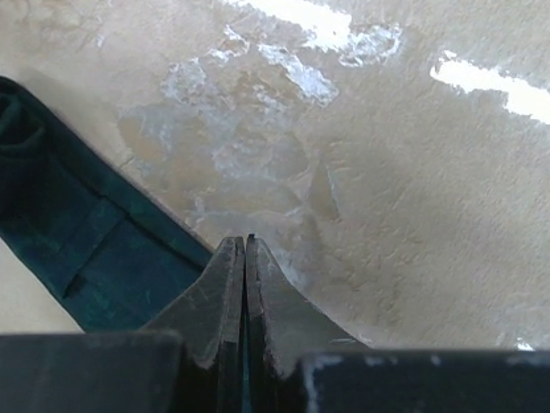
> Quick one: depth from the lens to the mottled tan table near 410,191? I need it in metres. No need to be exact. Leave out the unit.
0.18
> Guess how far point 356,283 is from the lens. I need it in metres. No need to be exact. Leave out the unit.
0.19
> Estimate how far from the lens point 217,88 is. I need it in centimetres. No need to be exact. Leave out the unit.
20
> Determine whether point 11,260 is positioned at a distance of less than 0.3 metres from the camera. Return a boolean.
true
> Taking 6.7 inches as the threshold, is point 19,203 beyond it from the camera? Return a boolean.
true
